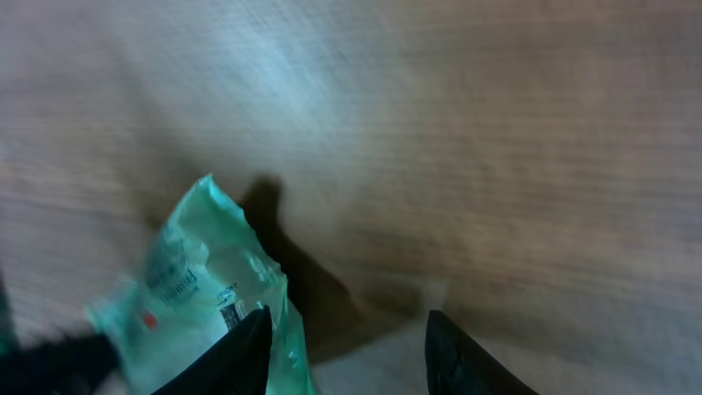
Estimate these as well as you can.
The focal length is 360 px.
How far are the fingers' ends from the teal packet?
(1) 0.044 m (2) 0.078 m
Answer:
1
